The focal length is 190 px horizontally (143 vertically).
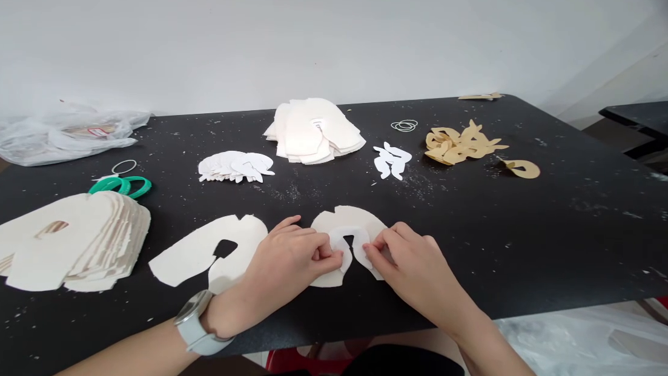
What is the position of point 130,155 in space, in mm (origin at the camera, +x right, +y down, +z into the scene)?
(-430, -90, 356)

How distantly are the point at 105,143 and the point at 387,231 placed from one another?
58.6 centimetres

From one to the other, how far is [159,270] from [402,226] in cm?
32.4

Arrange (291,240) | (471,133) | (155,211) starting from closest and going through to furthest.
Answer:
(291,240) < (155,211) < (471,133)

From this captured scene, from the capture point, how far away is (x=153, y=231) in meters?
0.253

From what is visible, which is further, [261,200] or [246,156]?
[246,156]

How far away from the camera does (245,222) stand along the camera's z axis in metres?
0.271

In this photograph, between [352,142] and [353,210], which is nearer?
[353,210]

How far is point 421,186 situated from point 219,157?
37.3cm

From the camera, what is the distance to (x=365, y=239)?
264mm

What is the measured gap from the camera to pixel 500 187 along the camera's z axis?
360mm

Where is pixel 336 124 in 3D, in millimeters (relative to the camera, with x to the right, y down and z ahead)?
(3, -160, 360)

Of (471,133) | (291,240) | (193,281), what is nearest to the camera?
(291,240)

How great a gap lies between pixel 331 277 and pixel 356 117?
1.516 feet

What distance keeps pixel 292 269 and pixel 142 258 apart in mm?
219

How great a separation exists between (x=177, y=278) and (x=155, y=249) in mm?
66

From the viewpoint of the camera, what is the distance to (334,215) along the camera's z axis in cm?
28.7

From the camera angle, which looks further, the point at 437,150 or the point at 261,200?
the point at 437,150

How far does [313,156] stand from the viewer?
0.356 metres

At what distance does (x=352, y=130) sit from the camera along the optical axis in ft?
1.259

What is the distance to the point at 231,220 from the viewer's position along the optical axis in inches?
10.66

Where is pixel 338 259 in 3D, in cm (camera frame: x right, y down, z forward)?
(0.5, 11.5, 22.9)

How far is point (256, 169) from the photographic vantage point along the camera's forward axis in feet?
1.101
